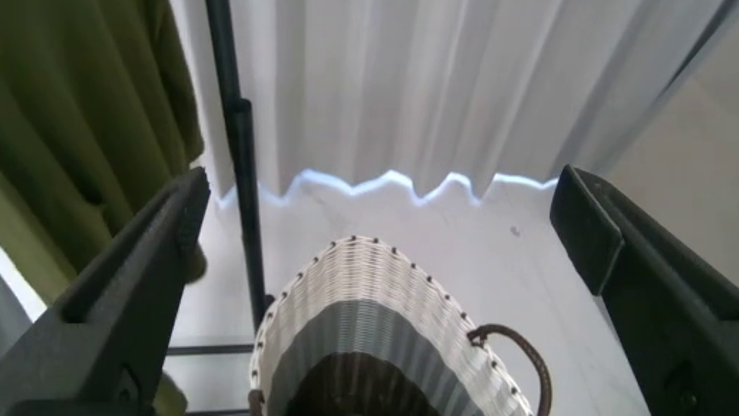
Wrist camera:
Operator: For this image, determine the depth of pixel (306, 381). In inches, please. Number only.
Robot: 34.8
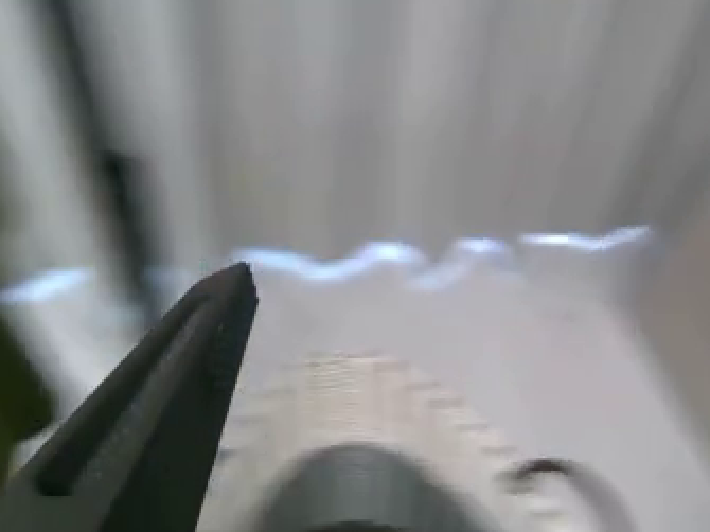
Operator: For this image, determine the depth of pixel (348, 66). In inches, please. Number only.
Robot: 43.1
